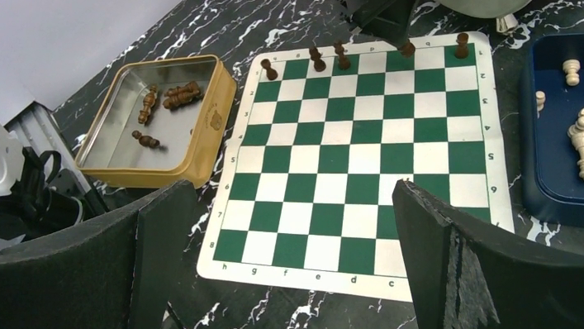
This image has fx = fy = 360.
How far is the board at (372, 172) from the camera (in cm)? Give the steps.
True span ≈ 33.4 cm
Edge pixels: (218, 188), (504, 160)
Span in pixels = sqrt((504 - 218)^2 + (188 - 160)^2) = 287 px
Depth = focal length * true span / span in pixels = 360 * 33.4 / 287 = 41.9 cm
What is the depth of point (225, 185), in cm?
45.7
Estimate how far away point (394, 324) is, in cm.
33.0
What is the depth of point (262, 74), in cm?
53.7
